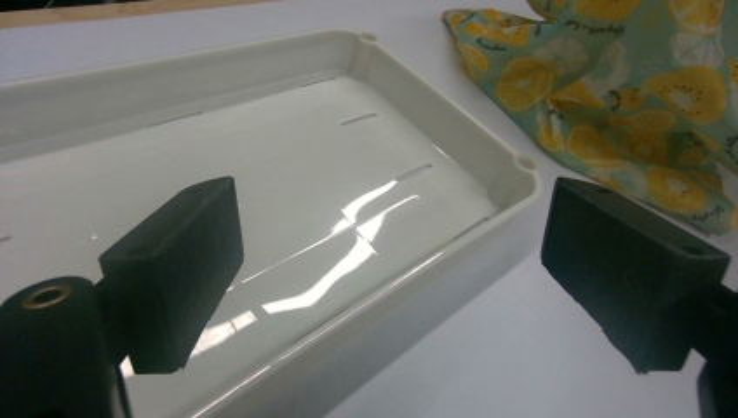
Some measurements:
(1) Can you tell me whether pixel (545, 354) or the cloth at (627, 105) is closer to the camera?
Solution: Pixel (545, 354)
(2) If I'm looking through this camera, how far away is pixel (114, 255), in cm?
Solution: 6 cm
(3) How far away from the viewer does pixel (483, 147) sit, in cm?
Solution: 26 cm
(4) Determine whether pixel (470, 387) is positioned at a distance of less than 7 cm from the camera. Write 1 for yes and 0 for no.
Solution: 0
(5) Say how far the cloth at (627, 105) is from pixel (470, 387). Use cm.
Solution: 25 cm
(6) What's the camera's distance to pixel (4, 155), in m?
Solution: 0.21 m
